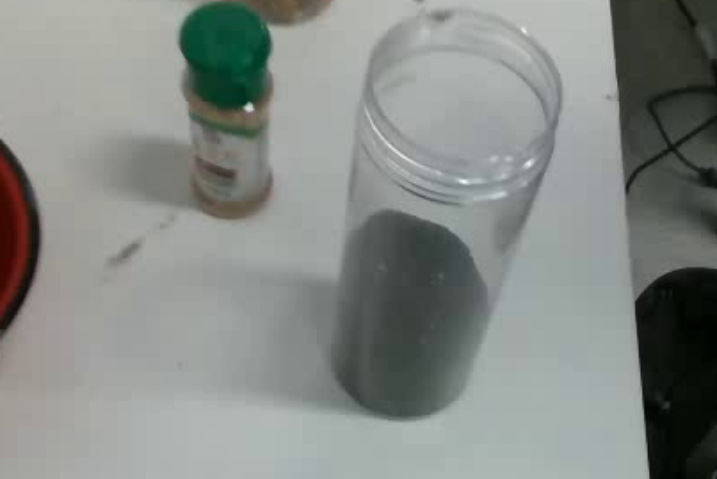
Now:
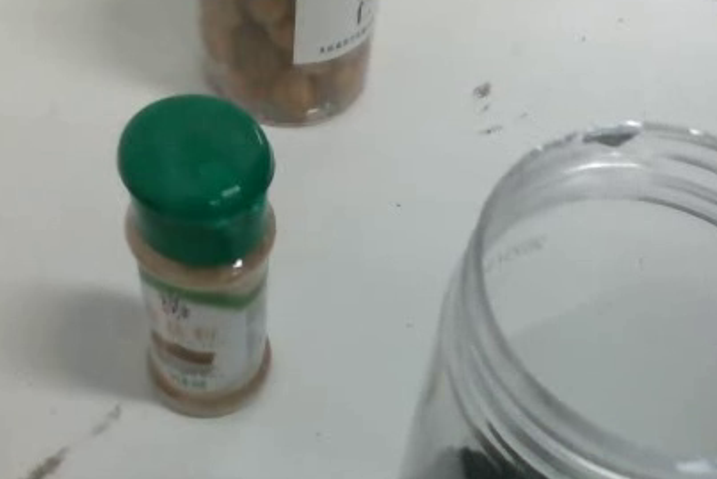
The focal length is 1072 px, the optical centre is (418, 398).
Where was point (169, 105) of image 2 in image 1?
[208, 7]
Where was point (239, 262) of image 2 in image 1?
[251, 106]
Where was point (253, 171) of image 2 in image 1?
[259, 47]
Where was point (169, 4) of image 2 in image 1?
out of view
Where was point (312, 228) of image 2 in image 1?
[298, 96]
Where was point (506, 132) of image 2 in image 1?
hidden
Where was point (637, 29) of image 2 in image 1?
out of view
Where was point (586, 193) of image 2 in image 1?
[423, 43]
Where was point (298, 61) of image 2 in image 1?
out of view
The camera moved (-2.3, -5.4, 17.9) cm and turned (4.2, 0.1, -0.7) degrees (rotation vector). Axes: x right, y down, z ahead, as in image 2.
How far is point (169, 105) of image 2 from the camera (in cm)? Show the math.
Match in image 1: (208, 7)
Lens distortion: small
Without the rotation = (208, 7) rotated by (-4.2, -0.1, 0.7) degrees = (215, 91)
Disparity in x = 215 - 169 = 46 px
Pixels from centre = 215 - 418 = -203 px
Depth = (focal length × move right - pixels from centre × move ahead) / disparity = (1072 × (-2.3) - (-203) × 17.9) / 46 = (-2465.6 - (-3633.7)) / 46 = 1168.1 / 46 = 25.4 cm
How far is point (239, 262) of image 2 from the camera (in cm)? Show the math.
Match in image 1: (251, 106)
Lens distortion: small
Without the rotation = (251, 106) rotated by (-4.2, -0.1, 0.7) degrees = (255, 187)
Disparity in y = 187 - 262 = -75 px
Pixels from centre = 187 - 398 = -211 px
Depth = (focal length × move down - pixels from centre × move ahead) / disparity = (1072 × (-5.4) - (-211) × 17.9) / (-75) = (-5788.8 - (-3776.9)) / (-75) = -2011.9 / (-75) = 26.8 cm
